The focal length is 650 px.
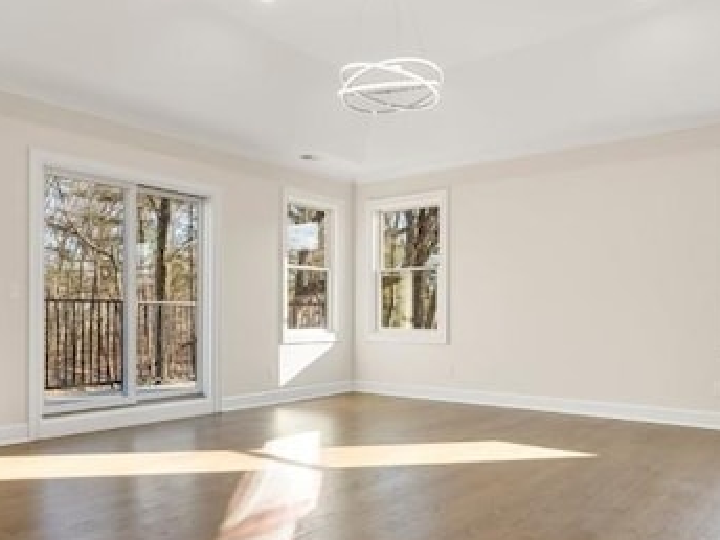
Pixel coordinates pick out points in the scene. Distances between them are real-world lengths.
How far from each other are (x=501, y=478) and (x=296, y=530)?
1624mm

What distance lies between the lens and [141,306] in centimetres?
604

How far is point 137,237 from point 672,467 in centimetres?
473

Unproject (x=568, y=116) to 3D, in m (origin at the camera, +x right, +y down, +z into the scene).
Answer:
(1.91, -1.42, 6.37)

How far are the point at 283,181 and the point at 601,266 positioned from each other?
351cm

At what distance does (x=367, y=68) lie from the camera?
4.31 m

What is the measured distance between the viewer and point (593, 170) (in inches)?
269

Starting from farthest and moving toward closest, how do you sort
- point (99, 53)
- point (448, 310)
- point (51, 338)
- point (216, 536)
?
1. point (448, 310)
2. point (51, 338)
3. point (99, 53)
4. point (216, 536)

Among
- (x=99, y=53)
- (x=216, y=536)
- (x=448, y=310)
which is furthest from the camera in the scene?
(x=448, y=310)

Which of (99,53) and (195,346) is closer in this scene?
(99,53)

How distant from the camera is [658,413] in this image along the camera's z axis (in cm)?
631

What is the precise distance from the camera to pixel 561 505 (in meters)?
3.55

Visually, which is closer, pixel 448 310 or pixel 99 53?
pixel 99 53

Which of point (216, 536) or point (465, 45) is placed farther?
point (465, 45)

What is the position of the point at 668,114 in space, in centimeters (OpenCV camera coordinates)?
(270, -136, 615)

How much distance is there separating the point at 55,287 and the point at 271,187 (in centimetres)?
270

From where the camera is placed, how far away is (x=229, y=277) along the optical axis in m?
6.71

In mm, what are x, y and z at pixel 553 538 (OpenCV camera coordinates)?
(875, 1241, 3012)

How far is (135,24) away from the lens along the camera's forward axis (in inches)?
185

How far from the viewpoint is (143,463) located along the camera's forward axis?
166 inches

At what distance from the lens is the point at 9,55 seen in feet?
14.8

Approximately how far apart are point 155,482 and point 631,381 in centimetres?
469

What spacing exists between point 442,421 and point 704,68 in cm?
362
